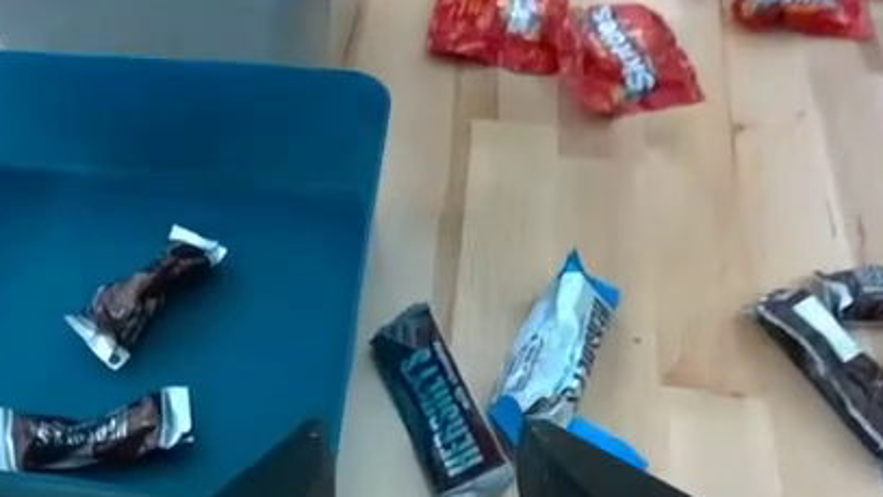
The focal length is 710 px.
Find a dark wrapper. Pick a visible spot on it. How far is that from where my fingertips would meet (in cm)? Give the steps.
Where the fingertips would meet: pixel (429, 449), depth ≈ 11.0 cm
Dark wrapper: pixel (461, 459), depth ≈ 26.4 cm
Ahead = object depth - fingertip depth = 26.4 - 11.0 = 15.4 cm
Right of the fingertips ≈ 2.6 cm
Down from the fingertips ≈ 3.1 cm
Distance = √(ahead² + right² + down²) = √(15.4² + 2.6² + 3.1²) = 15.9 cm
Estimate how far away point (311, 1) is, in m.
0.306
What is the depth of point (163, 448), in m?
0.275
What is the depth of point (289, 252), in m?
0.329
